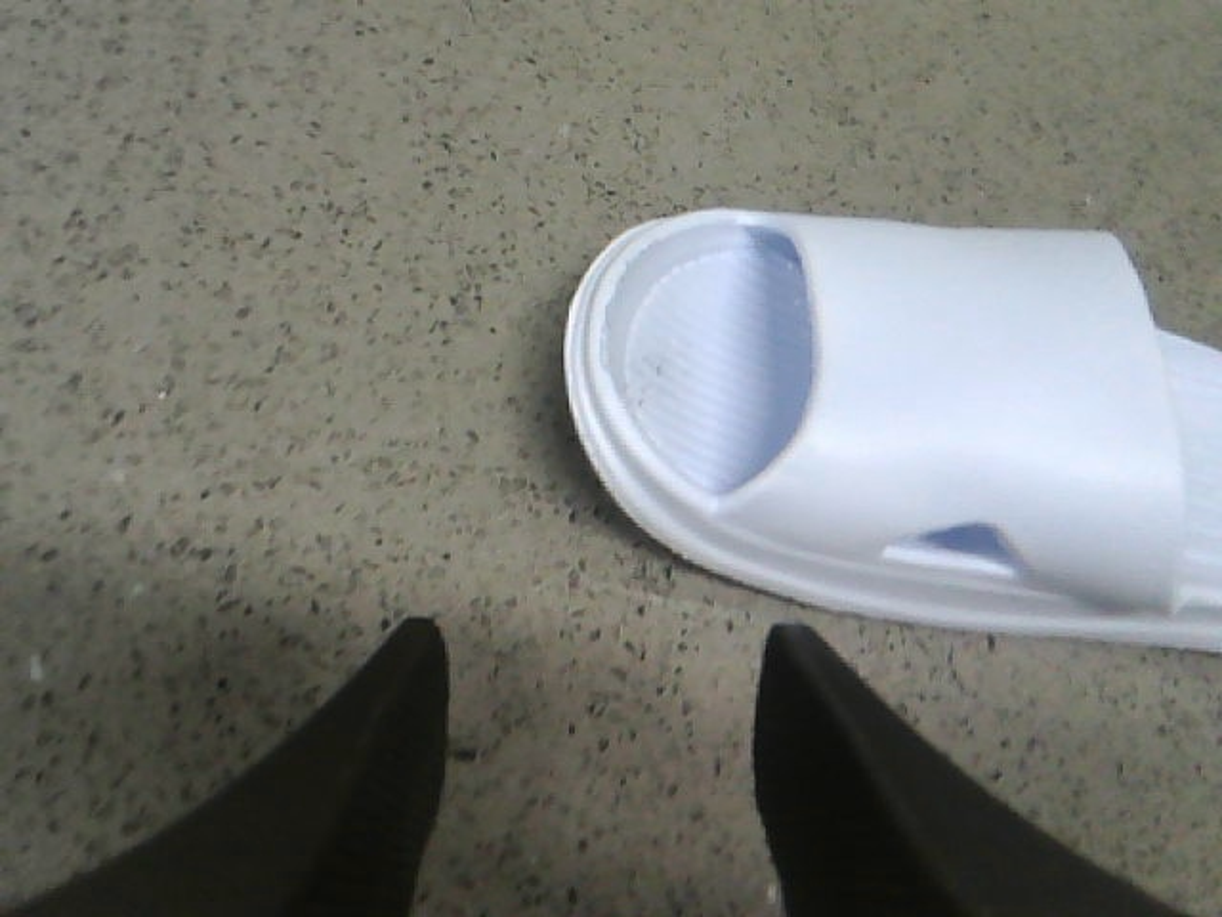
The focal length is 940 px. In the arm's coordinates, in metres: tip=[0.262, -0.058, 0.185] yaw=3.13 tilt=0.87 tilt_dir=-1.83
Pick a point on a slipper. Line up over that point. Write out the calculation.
Slipper: pixel (902, 421)
Spot straight below the gripper: (484, 765)
Offset right in the picture ≈ 0.071 m
Offset up in the picture ≈ 0.064 m
Picture right, in the arm's axes = (cos(yaw), sin(yaw)) = (cos(3.13), sin(3.13)) = (-1.000, 0.012)
Picture up, in the arm's axes = (-sin(yaw), cos(yaw)) = (-0.012, -1.000)
Move = offset right * picture right + offset up * picture up = 0.071 * (-1.000, 0.012) + 0.064 * (-0.012, -1.000) = (-0.072, -0.063) m
Target = tip + move = (0.262, -0.058) + (-0.072, -0.063) = (0.190, -0.121) m
Length of the move = sqrt((-0.072)^2 + (-0.063)^2) = 0.096 m
Lined up before the move (within 0.02 m)? 0.096 >= 0.02, so no
